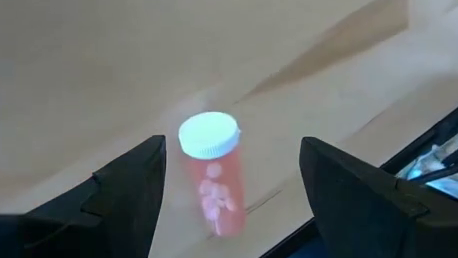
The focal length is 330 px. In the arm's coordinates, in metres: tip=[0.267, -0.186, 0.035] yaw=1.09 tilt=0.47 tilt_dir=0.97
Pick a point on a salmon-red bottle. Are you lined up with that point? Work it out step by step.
Salmon-red bottle: at (209, 132)
Where the gripper would land: (177, 92)
Error right in the picture ≈ 0.009 m
Error up in the picture ≈ -0.015 m
Picture right, in the arm's axes = (cos(yaw), sin(yaw)) = (cos(1.09), sin(1.09)) = (0.462, 0.887)
Picture up, in the arm's axes = (-sin(yaw), cos(yaw)) = (-0.887, 0.462)
Move = error right * picture right + error up * picture up = 0.009 * (0.462, 0.887) + (-0.015) * (-0.887, 0.462) = (0.017, 0.001) m
Target = tip + move = (0.267, -0.186) + (0.017, 0.001) = (0.284, -0.185) m
Length of the move = sqrt(0.017^2 + 0.001^2) = 0.017 m
Lined up (within 0.02 m)? 0.017 < 0.02, so yes
